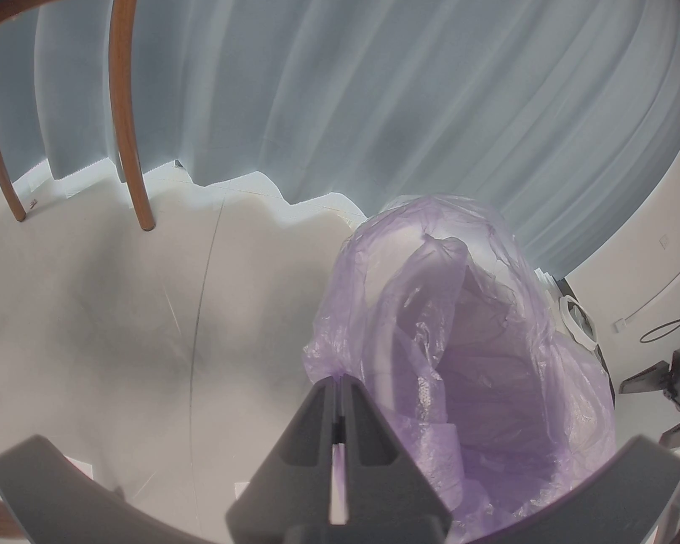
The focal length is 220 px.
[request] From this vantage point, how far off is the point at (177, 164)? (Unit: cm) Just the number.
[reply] 41.9
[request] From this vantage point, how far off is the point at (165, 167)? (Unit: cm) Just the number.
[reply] 40.8
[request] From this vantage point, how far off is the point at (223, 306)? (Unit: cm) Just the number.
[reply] 31.2
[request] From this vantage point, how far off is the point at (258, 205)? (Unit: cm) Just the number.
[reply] 47.0
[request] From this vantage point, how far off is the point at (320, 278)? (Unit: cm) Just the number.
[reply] 43.5
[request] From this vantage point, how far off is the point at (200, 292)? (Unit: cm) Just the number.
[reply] 30.7
